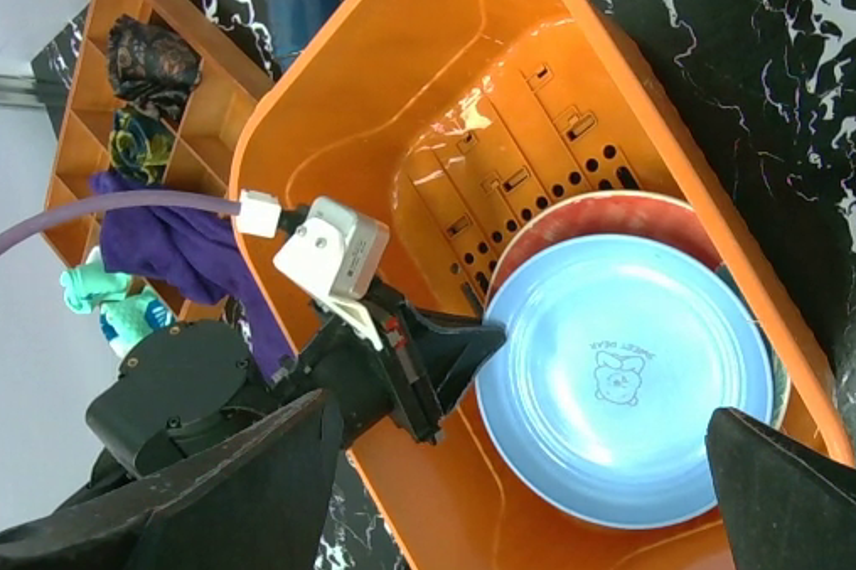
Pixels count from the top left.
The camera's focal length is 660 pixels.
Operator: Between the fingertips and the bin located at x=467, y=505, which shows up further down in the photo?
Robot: The bin located at x=467, y=505.
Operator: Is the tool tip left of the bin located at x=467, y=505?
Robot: no
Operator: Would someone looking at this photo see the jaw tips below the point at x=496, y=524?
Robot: No.
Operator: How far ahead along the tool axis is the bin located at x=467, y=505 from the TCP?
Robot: 0.133m.
